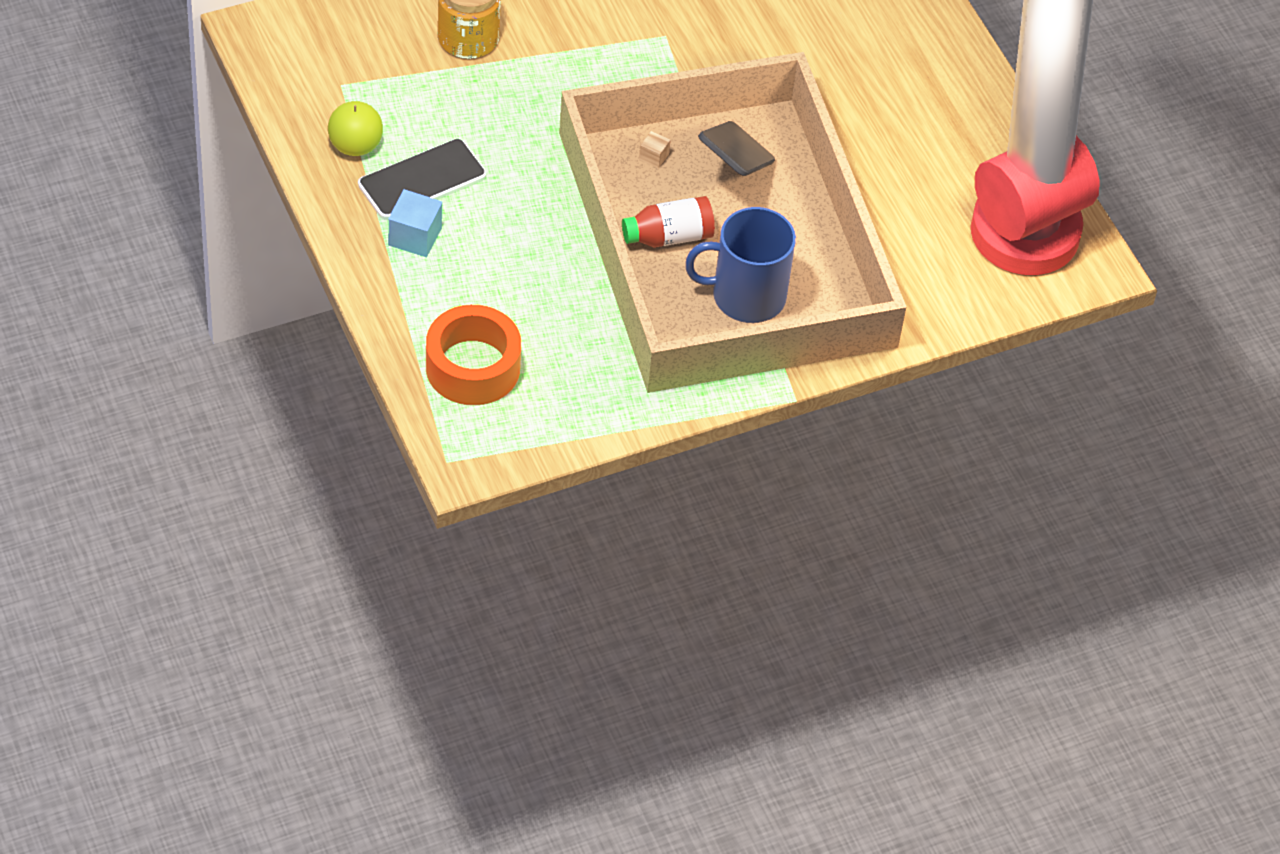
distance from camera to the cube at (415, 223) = 3.9 meters
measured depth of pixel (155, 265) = 4.7 meters
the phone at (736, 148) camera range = 3.9 meters
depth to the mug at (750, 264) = 3.8 meters
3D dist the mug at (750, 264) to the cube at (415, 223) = 0.4 meters
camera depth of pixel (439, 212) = 3.9 meters
